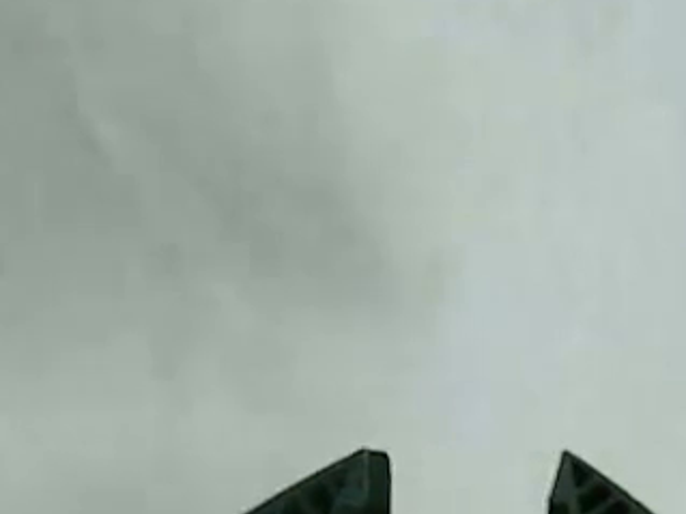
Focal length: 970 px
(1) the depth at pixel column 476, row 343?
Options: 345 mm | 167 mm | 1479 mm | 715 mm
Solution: 167 mm
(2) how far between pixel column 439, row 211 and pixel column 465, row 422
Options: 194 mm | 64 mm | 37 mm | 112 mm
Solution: 37 mm
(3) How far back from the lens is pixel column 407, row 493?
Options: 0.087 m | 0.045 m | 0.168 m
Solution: 0.168 m
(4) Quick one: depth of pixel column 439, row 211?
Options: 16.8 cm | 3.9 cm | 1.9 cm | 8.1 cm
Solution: 16.8 cm
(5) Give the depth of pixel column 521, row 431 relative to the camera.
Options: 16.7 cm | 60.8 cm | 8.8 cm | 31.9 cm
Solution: 16.7 cm
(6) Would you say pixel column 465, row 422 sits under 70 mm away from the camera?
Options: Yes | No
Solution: No
